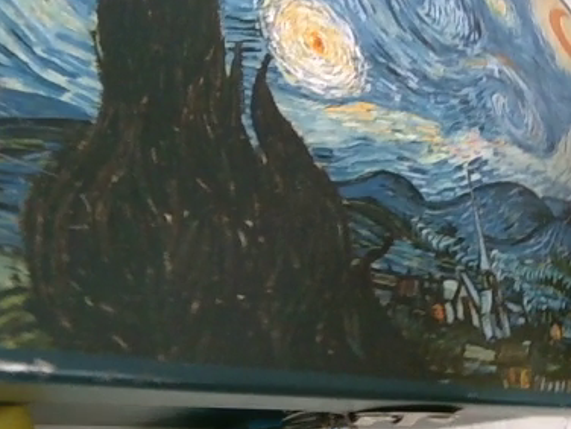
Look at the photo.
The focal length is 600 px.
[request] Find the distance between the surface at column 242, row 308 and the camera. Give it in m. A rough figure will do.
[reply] 0.08m from the camera.
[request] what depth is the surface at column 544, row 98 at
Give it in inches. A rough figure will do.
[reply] It's roughly 6in from the lens.
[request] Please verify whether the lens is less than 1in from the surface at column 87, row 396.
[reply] no
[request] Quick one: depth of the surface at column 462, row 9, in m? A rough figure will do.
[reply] 0.14m from the camera.
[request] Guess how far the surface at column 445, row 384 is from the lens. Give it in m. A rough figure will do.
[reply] It's 0.09m away.
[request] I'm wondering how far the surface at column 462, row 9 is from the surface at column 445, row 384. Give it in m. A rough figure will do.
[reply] The distance is about 0.09m.
